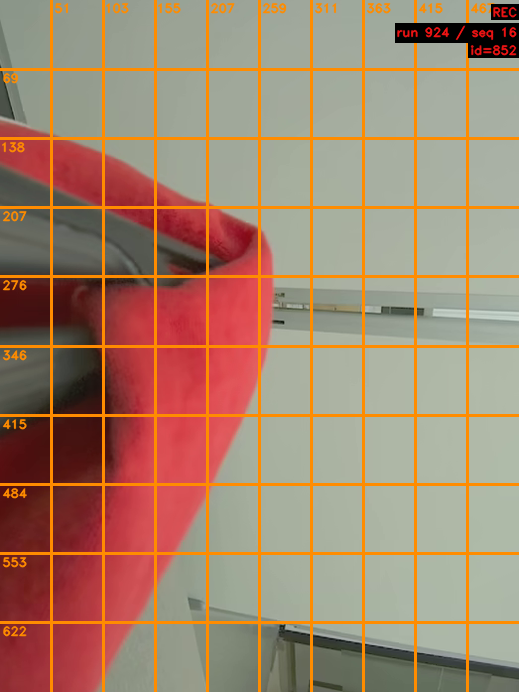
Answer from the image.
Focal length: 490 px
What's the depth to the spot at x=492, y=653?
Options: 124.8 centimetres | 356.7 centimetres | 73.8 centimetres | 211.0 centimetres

124.8 centimetres

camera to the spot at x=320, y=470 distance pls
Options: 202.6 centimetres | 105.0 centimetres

105.0 centimetres

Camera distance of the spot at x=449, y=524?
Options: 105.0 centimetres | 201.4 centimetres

105.0 centimetres

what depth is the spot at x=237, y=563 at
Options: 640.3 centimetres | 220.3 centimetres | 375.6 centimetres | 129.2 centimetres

129.2 centimetres

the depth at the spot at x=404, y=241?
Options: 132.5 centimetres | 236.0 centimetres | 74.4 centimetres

74.4 centimetres

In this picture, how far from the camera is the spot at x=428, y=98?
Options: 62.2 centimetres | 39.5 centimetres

62.2 centimetres

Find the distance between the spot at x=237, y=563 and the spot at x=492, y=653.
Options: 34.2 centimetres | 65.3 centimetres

65.3 centimetres

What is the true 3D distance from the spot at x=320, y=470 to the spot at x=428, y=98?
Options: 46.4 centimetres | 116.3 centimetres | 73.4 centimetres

73.4 centimetres

